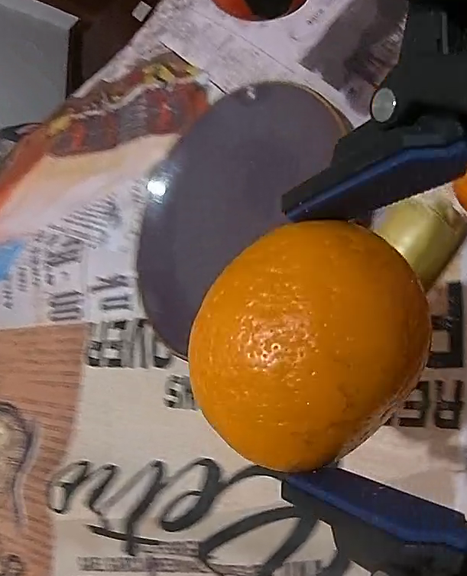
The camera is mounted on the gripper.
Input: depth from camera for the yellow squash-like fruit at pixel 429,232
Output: 20.1 cm
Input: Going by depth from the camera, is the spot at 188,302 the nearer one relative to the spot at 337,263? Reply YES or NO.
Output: NO
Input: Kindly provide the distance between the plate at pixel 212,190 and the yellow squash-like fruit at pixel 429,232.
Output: 18.0 cm
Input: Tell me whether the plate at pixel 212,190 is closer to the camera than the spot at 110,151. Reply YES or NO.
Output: YES
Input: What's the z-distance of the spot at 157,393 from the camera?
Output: 34.2 cm
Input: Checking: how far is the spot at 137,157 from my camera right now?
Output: 41.2 cm
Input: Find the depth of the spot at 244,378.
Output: 10.1 cm
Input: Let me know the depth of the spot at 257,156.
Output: 31.8 cm
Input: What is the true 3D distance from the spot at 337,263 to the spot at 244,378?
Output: 3.2 cm
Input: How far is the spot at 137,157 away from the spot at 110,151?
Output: 5.4 cm
